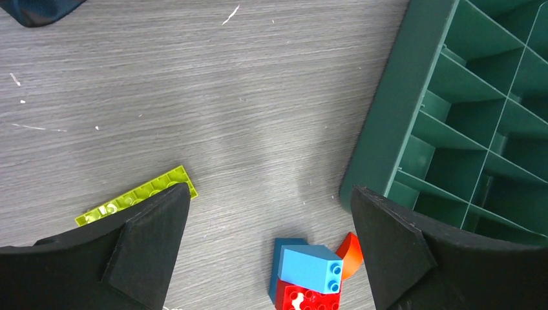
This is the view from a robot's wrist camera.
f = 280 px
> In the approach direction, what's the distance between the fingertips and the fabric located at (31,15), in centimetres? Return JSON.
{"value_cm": 13.1}
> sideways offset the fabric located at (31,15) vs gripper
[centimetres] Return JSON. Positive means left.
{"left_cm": 17.7}
